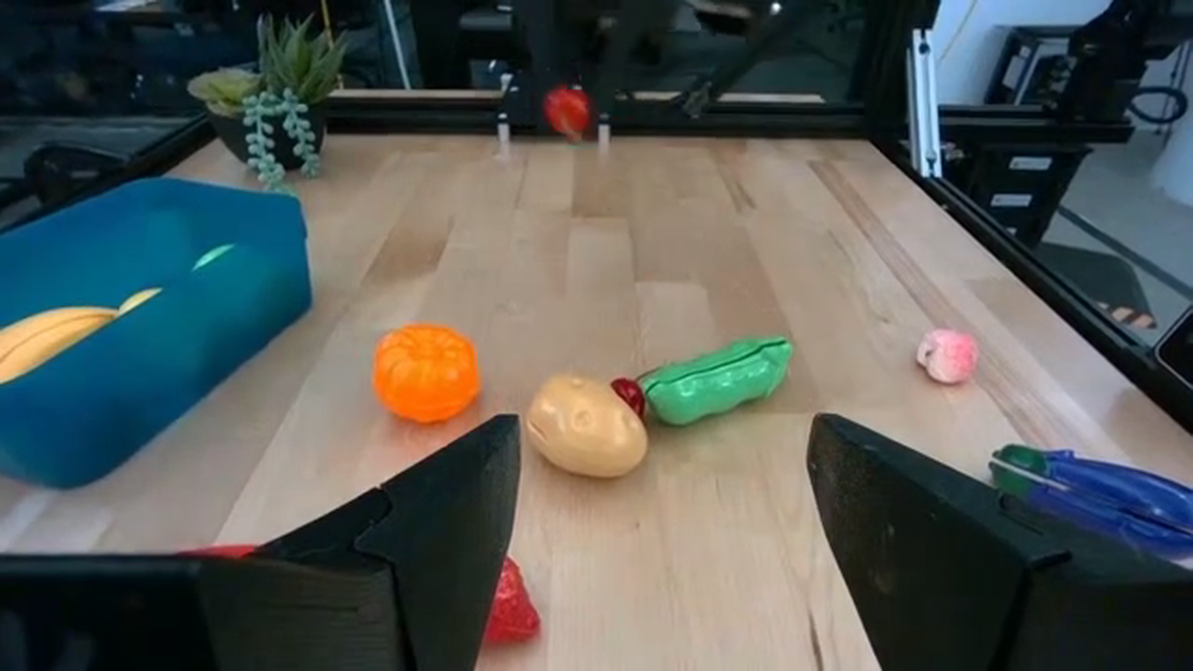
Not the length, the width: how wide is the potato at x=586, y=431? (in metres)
0.054
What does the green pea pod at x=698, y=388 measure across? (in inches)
1.1
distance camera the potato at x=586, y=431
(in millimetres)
262
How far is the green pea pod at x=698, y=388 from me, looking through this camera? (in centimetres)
29.1
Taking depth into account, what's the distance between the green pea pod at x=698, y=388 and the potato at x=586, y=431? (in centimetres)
6.2
